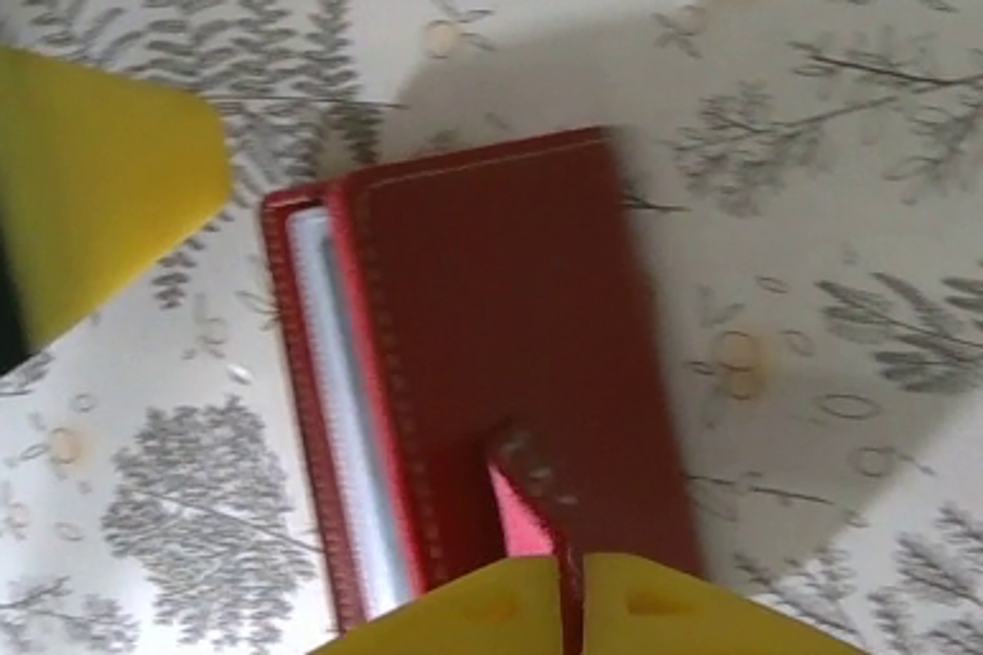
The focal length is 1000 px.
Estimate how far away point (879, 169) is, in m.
0.182
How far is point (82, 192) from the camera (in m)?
0.117
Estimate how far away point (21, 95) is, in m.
0.112
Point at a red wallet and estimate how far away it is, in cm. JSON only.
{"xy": [536, 296], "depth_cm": 16.6}
